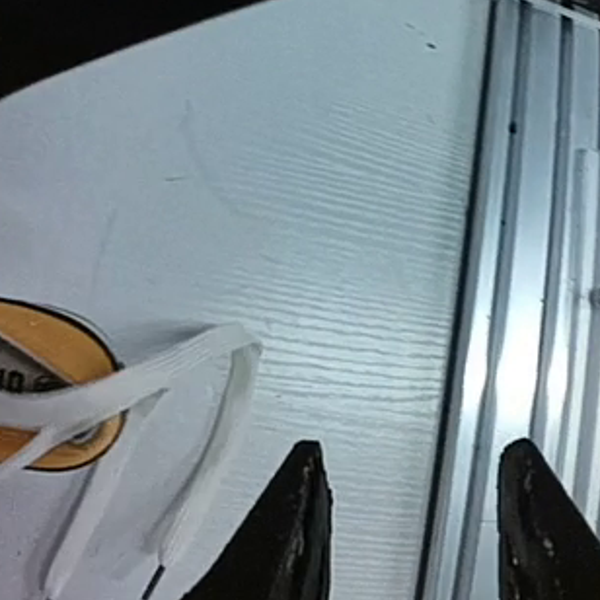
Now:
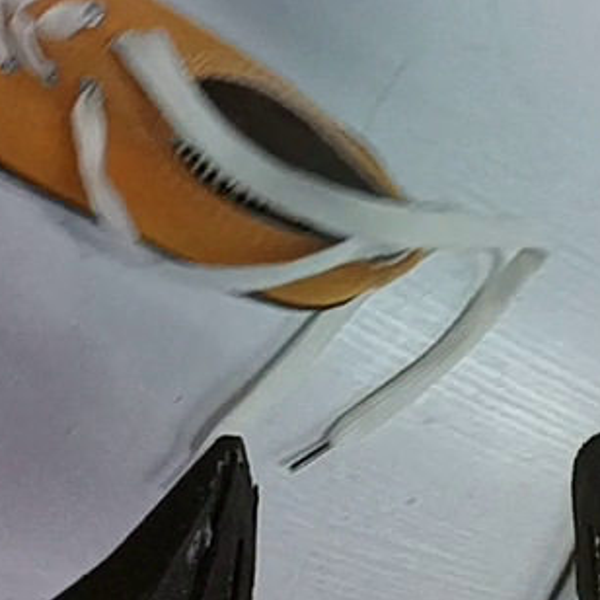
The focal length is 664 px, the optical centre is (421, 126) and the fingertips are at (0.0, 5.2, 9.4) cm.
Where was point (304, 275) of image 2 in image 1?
[39, 453]
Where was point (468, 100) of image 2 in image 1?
[182, 228]
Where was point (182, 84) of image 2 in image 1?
out of view
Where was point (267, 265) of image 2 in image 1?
[9, 455]
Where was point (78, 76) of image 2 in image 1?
out of view
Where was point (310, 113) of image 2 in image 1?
out of view
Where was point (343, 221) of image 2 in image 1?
[31, 418]
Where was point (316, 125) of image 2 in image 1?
[4, 334]
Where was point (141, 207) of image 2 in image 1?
out of view
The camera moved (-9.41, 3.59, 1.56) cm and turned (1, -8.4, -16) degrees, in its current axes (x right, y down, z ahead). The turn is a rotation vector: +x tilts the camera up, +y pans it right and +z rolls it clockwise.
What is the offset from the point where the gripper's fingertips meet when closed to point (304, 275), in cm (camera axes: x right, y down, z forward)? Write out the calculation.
In image 1: (39, 453)
Lens distortion: too large to triangulate
Depth ≈ 18.2 cm
Right of the camera = (x - centre x) × depth / focal length = (304 - 421) × 18.2 / 664 = -3.2 cm
Down from the camera = (y - centre y) × depth / focal length = (275 - 126) × 18.2 / 664 = 4.1 cm
From the fingertips = (right, down, depth) - fingertips = (-3.2, 4.1, 18.2) - (0.0, 5.2, 9.4) = (-3.2, -1.1, 8.8) cm
If I closed now, would that point be between the fingertips? no
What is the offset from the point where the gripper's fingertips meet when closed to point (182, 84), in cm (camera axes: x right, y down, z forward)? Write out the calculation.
In image 1: out of view, so can't triangulate
Depth ≈ 16.0 cm
Right of the camera ≈ -6.0 cm
Down from the camera ≈ -1.0 cm
From the fingertips = (right, down, depth) - fingertips = (-6.0, -1.0, 16.0) - (0.0, 5.2, 9.4) = (-6.0, -6.2, 6.6) cm
If I closed now, would that point be between the fingertips? no
